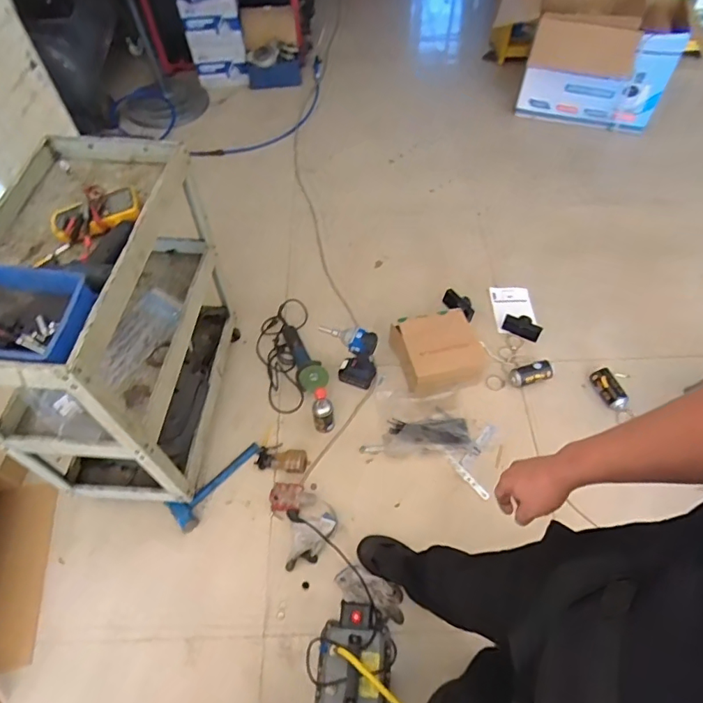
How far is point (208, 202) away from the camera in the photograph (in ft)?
6.185

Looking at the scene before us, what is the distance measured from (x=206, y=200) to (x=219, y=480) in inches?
41.94

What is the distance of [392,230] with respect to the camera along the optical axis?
6.605 ft

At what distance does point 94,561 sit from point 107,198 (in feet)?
3.189

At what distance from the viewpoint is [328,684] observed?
3.347 feet

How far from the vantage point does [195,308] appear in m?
1.322

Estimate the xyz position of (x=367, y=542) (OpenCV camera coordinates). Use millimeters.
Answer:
(45, 525, 1343)

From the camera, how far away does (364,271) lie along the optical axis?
194.2 centimetres

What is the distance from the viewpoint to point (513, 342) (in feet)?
5.737

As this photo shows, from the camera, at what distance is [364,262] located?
1951 millimetres

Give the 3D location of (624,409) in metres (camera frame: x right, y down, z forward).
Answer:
(0.888, 0.189, 1.592)

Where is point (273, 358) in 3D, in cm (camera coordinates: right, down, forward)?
(-27.3, 2.3, 170.5)

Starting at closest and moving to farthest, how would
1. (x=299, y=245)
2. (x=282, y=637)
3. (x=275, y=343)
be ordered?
(x=282, y=637)
(x=275, y=343)
(x=299, y=245)

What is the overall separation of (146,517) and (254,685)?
52.7cm

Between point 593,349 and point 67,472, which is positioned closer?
point 67,472

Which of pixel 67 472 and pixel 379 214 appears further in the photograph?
pixel 379 214

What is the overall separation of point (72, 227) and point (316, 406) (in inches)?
30.72

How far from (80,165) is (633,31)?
243.6 cm

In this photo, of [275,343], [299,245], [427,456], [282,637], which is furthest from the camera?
[299,245]

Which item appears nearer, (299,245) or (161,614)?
(161,614)

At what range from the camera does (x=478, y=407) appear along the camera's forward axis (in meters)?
1.602

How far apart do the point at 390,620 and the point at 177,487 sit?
2.102 ft

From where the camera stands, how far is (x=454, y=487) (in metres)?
1.452
